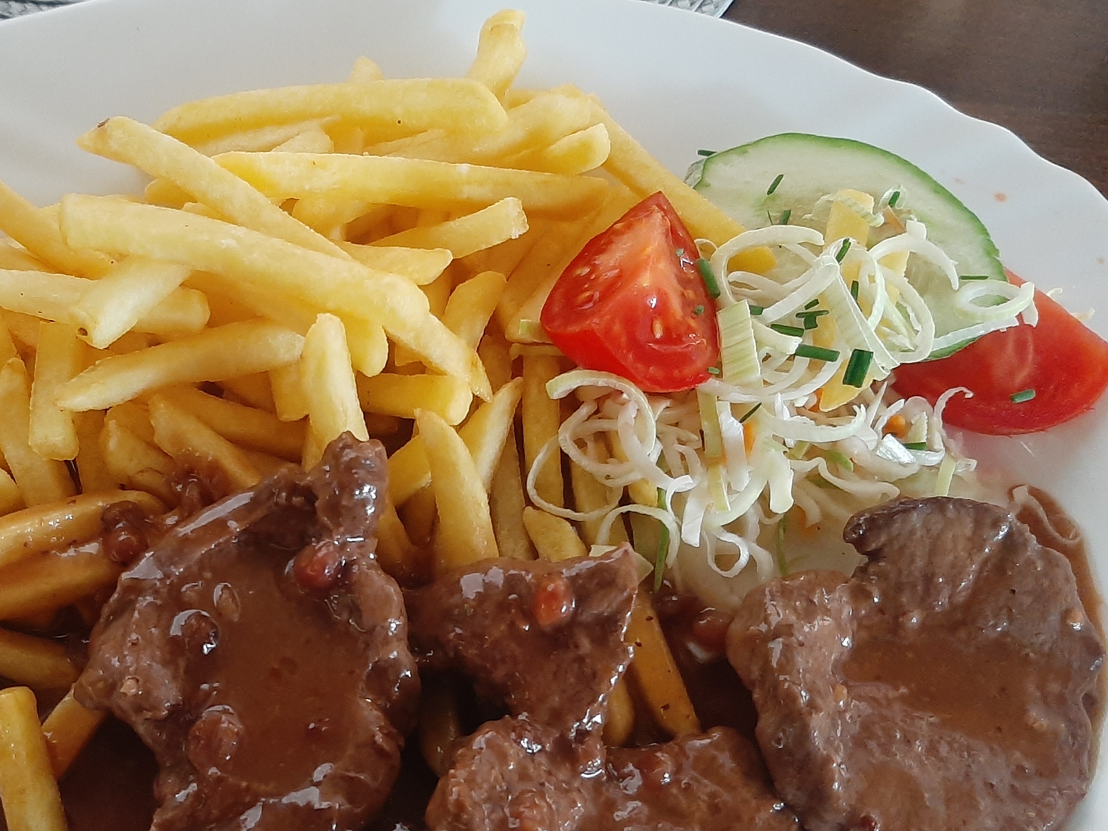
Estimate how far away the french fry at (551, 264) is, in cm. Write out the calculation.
Edges: (613, 180), (509, 339)
Actual size ≈ 3.6 cm
Size in pixels = √((613 - 509)² + (339 - 180)²) = 190 px
Focal length ≈ 1170 px
Distance from the camera = focal length × actual size / size in pixels = 1170 × 3.6 / 190 = 22.2 cm
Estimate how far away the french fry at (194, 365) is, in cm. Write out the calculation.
Edges: (54, 392), (300, 334)
Actual size ≈ 4.2 cm
Size in pixels = √((300 - 54)² + (392 - 334)²) = 253 px
Distance from the camera = focal length × actual size / size in pixels = 1170 × 4.2 / 253 = 19.4 cm
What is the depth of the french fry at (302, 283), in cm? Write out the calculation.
Edges: (62, 197), (467, 346)
Actual size ≈ 7.7 cm
Size in pixels = √((467 - 62)² + (346 - 197)²) = 432 px
Distance from the camera = focal length × actual size / size in pixels = 1170 × 7.7 / 432 = 20.9 cm
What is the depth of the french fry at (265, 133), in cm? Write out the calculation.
Edges: (196, 148), (337, 120)
Actual size ≈ 2.8 cm
Size in pixels = √((337 - 196)² + (148 - 120)²) = 144 px
Distance from the camera = focal length × actual size / size in pixels = 1170 × 2.8 / 144 = 22.8 cm
